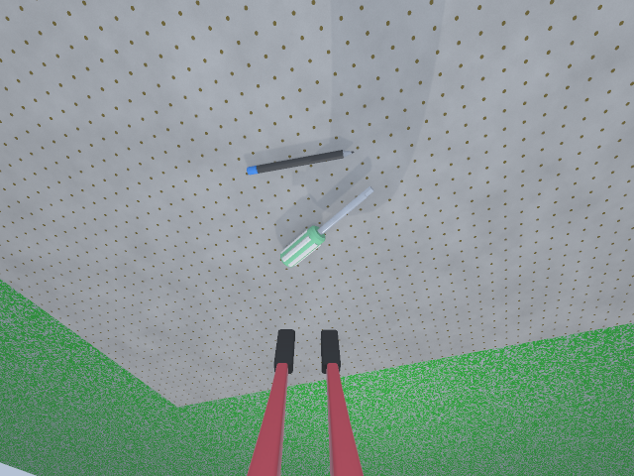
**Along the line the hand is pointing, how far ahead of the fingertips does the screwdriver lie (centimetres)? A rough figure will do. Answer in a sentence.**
The gripper's remaining advance to be level with the screwdriver is 19 cm.

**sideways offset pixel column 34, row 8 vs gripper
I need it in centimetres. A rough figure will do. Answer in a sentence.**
To line the gripper up with pixel column 34, row 8, it needs to move 23 cm to the left.

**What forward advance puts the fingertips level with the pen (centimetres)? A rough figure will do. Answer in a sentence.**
The gripper's remaining advance to be level with the pen is 21 cm.

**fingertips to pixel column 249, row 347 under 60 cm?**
Yes.

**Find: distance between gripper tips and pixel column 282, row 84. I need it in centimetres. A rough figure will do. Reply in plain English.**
Straight-line range from the fingertips to pixel column 282, row 84: 23 cm.

